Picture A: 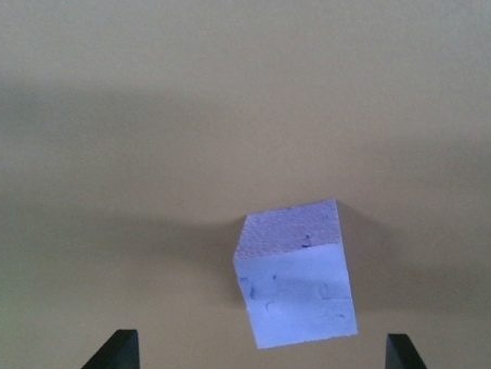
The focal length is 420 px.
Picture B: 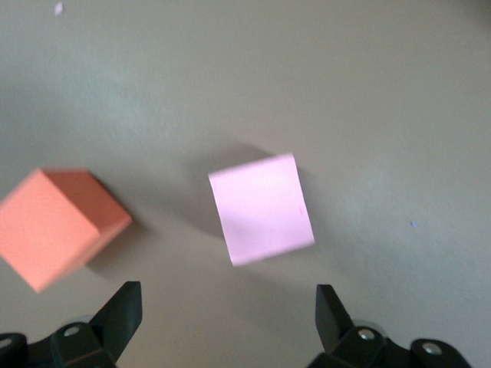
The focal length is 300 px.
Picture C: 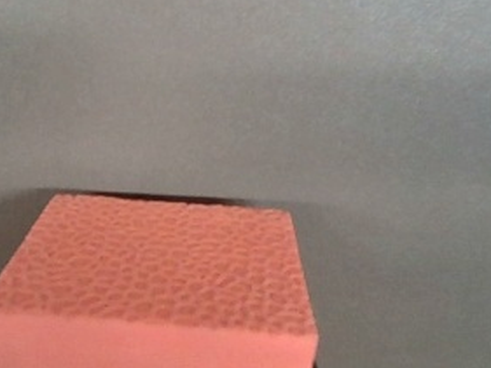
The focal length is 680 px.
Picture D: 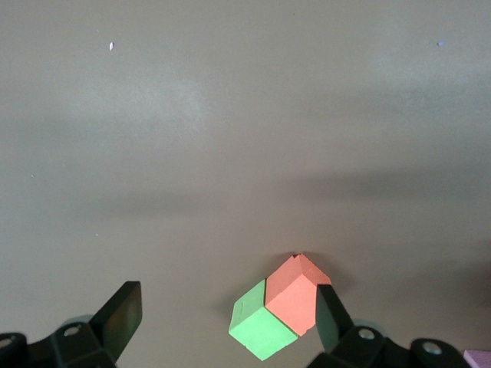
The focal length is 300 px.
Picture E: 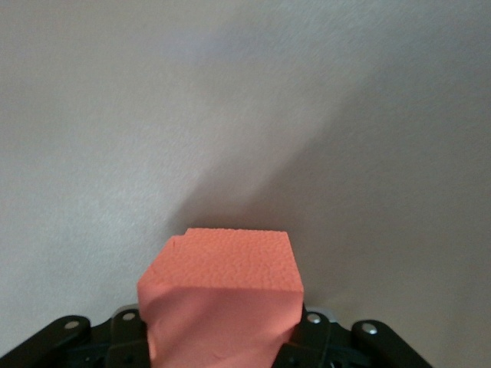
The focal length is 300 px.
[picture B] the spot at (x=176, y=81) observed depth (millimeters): 255
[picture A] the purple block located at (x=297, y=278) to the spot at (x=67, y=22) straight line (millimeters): 196
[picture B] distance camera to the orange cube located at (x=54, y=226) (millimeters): 203
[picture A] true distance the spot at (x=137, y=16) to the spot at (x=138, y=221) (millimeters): 128
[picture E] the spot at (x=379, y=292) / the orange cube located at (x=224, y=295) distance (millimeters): 108
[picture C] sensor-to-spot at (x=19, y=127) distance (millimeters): 174
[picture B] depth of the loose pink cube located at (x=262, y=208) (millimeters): 205
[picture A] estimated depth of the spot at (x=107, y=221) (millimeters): 294
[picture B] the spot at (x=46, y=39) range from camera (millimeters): 249
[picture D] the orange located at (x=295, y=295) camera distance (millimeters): 340
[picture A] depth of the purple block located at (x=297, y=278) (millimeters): 220
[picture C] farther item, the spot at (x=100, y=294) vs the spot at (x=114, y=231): spot at (x=114, y=231)
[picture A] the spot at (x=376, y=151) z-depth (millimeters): 253
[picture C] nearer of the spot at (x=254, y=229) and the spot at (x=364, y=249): spot at (x=254, y=229)
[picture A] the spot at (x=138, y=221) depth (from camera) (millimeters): 291
